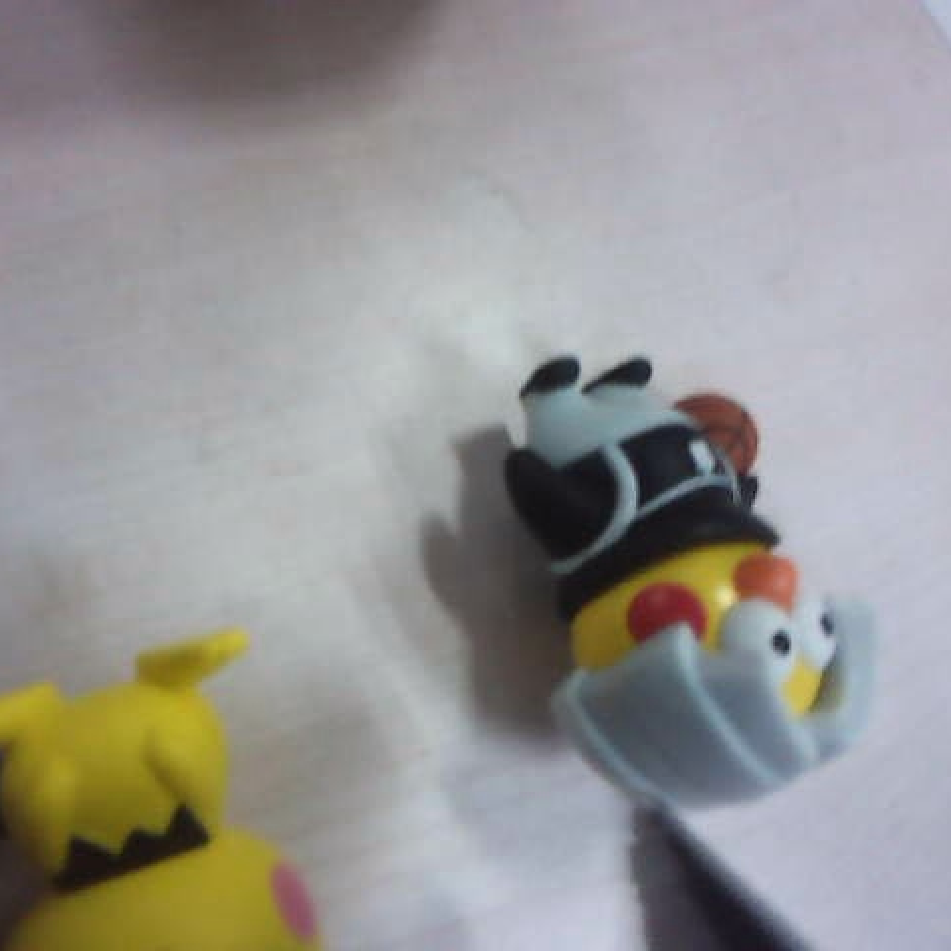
**Question:** sideways move needed to align with the pale blue doll at (678, 597)? No need to be exact.
**Answer:** Right: 44 millimetres.

**Question:** Relative to where the hand is now, is the yellow-and-black doll at (133, 821) left or right?
**Answer:** Left.

**Question:** From where this photo was taken, how far away is the pale blue doll at (678, 597)? No need to be exact.
**Answer:** 105 millimetres.

**Question:** Which one, up or down in the camera frame, makes the tool point straight at the pale blue doll at (678, 597)?
**Answer:** Up.

